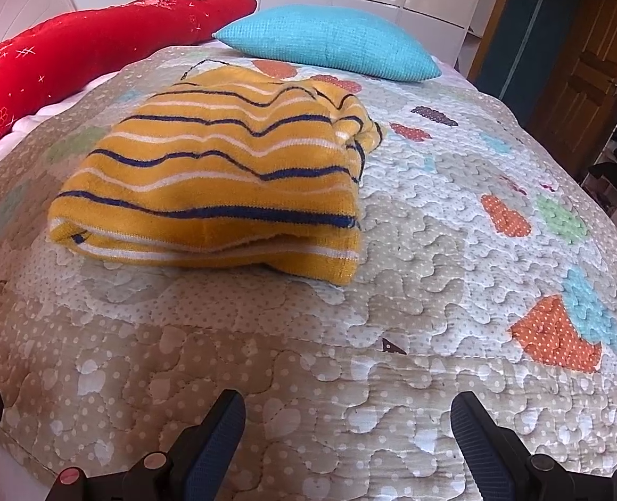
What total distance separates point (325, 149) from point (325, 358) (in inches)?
4.43

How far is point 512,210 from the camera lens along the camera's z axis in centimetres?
28.5

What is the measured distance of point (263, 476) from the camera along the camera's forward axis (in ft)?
0.358

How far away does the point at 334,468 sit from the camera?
11.4 cm

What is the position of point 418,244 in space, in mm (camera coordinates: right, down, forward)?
(78, -6, 223)

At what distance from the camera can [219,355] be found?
0.145m

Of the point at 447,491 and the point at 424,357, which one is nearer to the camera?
the point at 447,491

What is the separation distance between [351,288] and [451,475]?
0.115m

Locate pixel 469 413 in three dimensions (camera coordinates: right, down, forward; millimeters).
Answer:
(51, 51, 86)

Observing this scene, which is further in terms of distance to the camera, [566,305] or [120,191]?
[566,305]

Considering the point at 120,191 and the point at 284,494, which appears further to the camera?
the point at 120,191

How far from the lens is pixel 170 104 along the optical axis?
0.727ft

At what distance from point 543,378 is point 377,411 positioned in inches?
4.38

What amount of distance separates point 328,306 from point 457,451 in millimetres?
100

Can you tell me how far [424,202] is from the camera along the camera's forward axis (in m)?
0.266

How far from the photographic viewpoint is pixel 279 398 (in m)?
0.134

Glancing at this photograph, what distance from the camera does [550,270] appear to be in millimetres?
227

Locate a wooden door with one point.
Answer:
(592, 57)
